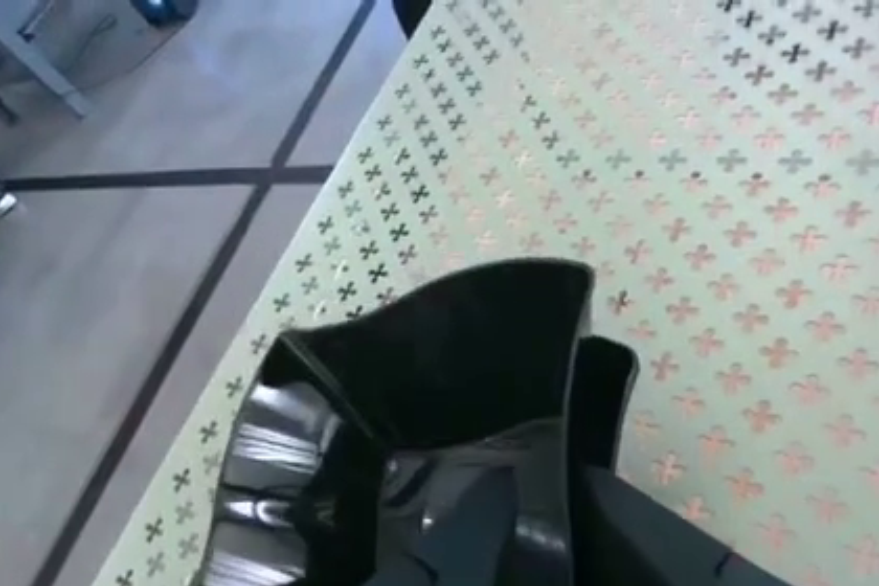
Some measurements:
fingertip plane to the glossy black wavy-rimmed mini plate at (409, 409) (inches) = 1.6
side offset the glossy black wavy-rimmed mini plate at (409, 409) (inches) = left by 1.1
